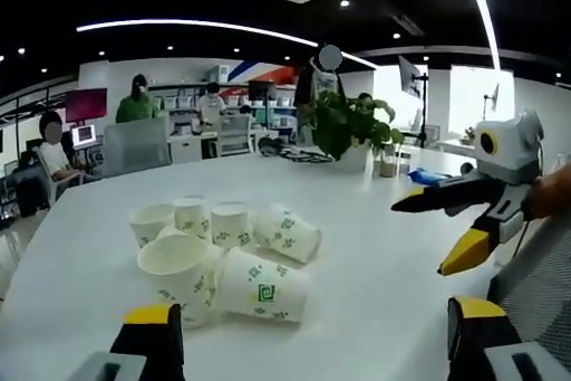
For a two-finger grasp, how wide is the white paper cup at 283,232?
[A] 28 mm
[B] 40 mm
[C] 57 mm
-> C
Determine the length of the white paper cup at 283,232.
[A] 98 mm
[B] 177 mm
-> A
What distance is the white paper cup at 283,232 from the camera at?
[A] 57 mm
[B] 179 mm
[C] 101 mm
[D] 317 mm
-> D
